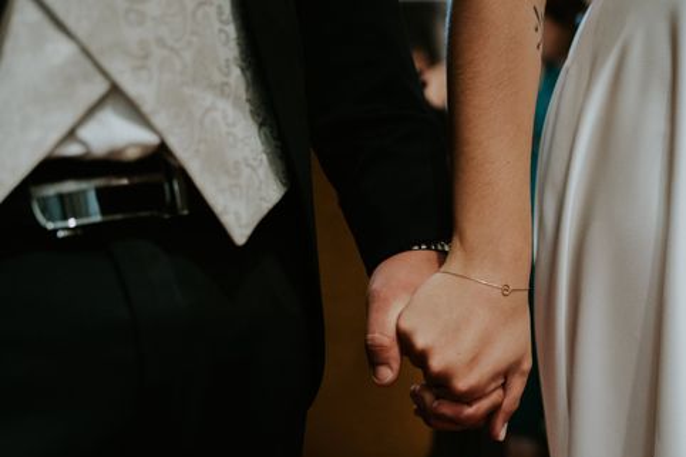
Guess how far the gold chain bracelet is from the lens. In millimeters, please. approximately 824 mm
Guess how far the silver belt buckle is from the lens. In millimeters, please. approximately 719 mm
Guess how far pixel [110, 321] is from the lens. In millimeters, please. approximately 719 mm
Guess how far pixel [488, 144] is from the lens. In millimeters, please. approximately 837 mm
Guess how far pixel [394, 103] is from the lens. In millimeters, please. approximately 849 mm
